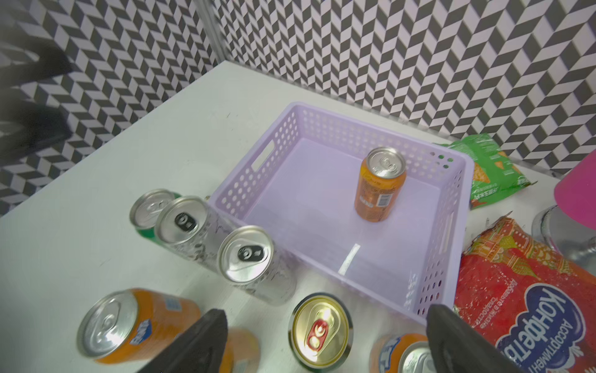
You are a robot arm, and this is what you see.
Would you say pixel (448, 97) sits under 260 millimeters away from the camera? Answer in JSON.
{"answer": false}
Please report the distance between the lens and pixel (359, 257). Give it in mm. Answer in JSON.
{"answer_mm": 338}
Where along the depth axis is pixel (425, 34), counting from the camera? Give it in mm. Answer in JSON.
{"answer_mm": 370}
which of pixel (130, 275) and pixel (188, 183) does the camera see from farther away
Answer in JSON.
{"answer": "pixel (188, 183)"}
Estimate depth: pixel (387, 239). Give it in mm. Answer in JSON.
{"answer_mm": 351}
What's the depth to pixel (398, 264)? Give it in mm. Answer in JSON.
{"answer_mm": 331}
Judging from the image, how far is pixel (387, 239) from pixel (448, 97)? Give it in mm. Answer in JSON.
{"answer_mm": 301}
Taking depth into account, what's the distance between pixel (188, 183) and pixel (425, 34)? Give it in mm. Answer in JSON.
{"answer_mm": 515}
